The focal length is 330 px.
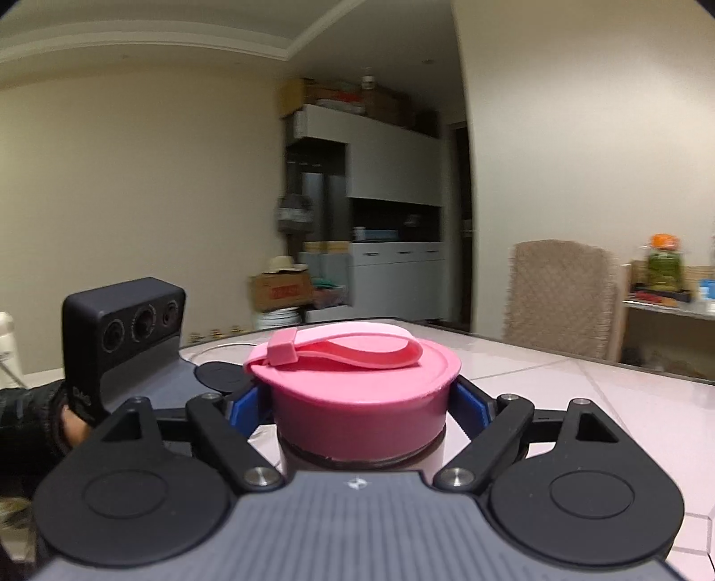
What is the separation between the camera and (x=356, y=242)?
256.3 cm

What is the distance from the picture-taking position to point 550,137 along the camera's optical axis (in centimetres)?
105.6

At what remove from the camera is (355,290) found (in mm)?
2504

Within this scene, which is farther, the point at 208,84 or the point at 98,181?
the point at 208,84

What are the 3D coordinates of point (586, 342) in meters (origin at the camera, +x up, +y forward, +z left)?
(-0.135, 0.934, -0.762)

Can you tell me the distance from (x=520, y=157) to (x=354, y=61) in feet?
5.240

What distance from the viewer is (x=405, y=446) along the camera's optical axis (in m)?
0.112

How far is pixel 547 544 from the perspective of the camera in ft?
0.107

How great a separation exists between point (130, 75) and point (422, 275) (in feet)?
9.564

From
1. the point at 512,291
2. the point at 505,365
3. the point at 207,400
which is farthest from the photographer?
the point at 512,291

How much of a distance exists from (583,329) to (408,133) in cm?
235.2

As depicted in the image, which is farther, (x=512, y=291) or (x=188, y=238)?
(x=188, y=238)

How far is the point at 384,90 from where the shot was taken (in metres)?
2.423

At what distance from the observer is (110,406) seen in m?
0.125

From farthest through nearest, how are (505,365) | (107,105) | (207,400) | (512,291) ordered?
1. (107,105)
2. (512,291)
3. (505,365)
4. (207,400)

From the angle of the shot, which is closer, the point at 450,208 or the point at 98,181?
the point at 98,181

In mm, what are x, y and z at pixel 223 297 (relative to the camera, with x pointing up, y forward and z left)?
(33, 2224, 965)

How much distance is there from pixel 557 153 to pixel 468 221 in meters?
1.950

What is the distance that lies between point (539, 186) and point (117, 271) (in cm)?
237.9

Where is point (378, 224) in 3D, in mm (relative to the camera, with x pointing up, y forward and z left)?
(668, 2815, -152)

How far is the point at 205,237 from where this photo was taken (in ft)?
6.845

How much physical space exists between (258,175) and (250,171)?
0.069 m

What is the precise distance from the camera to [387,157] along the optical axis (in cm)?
256.4
